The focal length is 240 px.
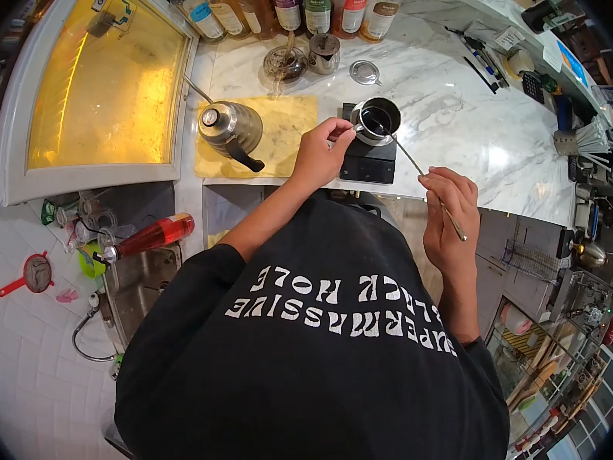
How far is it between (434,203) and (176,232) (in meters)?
0.549

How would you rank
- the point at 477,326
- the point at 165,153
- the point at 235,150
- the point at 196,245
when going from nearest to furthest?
the point at 477,326, the point at 235,150, the point at 165,153, the point at 196,245

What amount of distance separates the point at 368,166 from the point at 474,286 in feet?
1.147

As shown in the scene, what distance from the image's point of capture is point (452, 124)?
1.633 feet

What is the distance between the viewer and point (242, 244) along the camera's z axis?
356 mm

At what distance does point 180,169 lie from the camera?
1.790ft

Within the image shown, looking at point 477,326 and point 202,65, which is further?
point 202,65

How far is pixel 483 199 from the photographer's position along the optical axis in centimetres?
52.3

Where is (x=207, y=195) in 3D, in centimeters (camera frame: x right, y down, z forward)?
(-26.6, -9.5, 59.3)

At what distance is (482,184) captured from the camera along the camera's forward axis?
0.521 metres

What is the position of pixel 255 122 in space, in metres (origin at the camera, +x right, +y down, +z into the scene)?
(-0.113, -0.243, 0.485)

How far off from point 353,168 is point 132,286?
91.1 cm

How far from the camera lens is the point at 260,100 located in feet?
1.654

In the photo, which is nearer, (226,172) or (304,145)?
(304,145)

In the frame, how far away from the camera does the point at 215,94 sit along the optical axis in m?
0.505

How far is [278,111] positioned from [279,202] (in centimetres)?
28.7

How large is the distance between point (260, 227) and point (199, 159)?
32.1cm

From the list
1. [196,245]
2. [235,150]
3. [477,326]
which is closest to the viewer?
[477,326]

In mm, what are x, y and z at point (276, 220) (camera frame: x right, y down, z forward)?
(-46, -15, 362)

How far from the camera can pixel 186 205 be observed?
0.571 m

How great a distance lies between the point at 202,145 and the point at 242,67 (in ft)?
0.758

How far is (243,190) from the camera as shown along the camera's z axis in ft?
2.622
